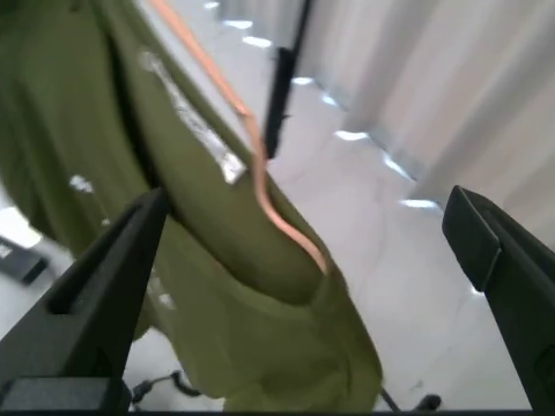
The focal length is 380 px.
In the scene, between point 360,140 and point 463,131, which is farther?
point 360,140

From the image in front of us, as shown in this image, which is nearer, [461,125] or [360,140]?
[461,125]

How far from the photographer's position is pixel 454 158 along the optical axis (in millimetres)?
1285

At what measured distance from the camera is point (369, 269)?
50.45 inches

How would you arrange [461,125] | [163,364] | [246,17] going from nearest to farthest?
[163,364] → [461,125] → [246,17]

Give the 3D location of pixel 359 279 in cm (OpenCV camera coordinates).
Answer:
(27.5, 23.9, 125.5)

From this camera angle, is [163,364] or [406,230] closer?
[163,364]

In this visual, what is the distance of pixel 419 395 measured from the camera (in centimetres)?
108.6

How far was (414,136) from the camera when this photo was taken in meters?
1.420

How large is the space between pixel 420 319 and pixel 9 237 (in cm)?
134.1

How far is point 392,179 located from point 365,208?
20.7 centimetres

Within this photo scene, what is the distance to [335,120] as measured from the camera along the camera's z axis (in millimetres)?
1658

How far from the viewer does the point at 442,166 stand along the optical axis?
1.325 meters

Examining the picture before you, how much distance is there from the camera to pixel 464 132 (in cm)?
120.5

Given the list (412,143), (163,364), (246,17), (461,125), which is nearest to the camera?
(163,364)

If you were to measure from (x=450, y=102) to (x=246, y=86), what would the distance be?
86.2 cm

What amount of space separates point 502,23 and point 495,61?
103mm

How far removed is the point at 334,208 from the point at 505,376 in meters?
0.774

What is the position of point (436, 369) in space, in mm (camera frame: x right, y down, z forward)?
(491, 497, 1137)

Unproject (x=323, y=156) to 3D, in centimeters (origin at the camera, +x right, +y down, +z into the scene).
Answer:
(18.8, -21.3, 153.2)

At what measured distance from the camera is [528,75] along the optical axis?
39.57 inches

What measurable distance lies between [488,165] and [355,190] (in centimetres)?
46.7

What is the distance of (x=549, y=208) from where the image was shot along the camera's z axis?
110.7 centimetres
